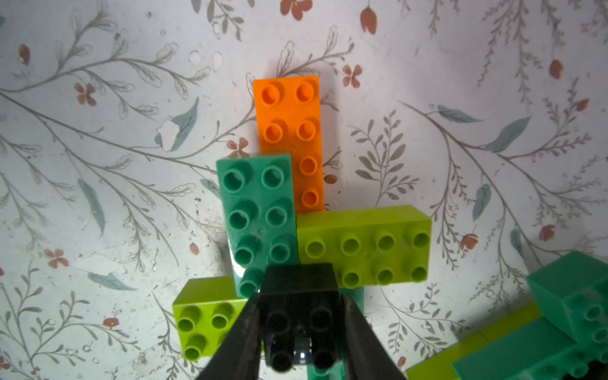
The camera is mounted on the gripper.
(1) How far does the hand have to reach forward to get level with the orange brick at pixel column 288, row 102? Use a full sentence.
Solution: Along where the gripper points, the separation between its tips and the orange brick at pixel column 288, row 102 is 1.7in.
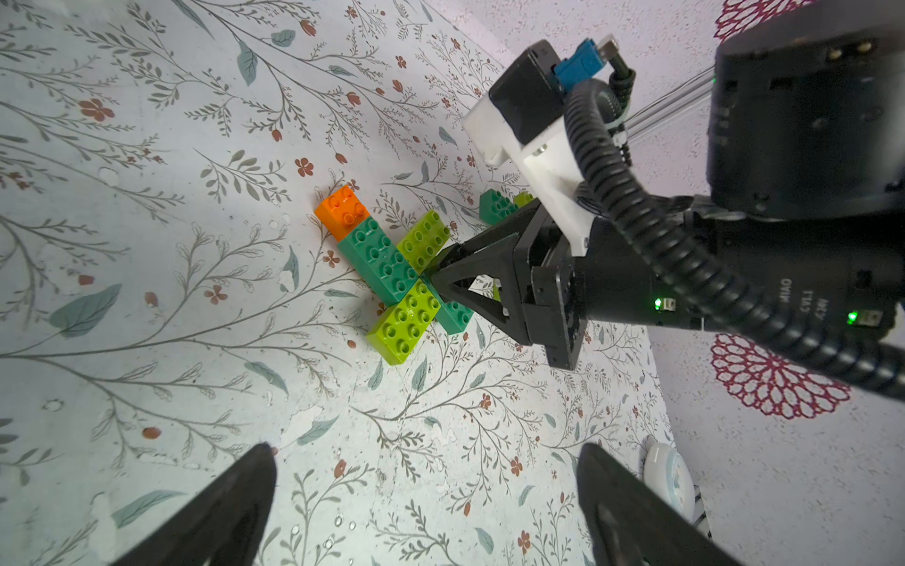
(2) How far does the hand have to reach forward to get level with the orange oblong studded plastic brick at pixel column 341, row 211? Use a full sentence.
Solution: Along where the gripper points, the separation between its tips and the orange oblong studded plastic brick at pixel column 341, row 211 is 7.6in.
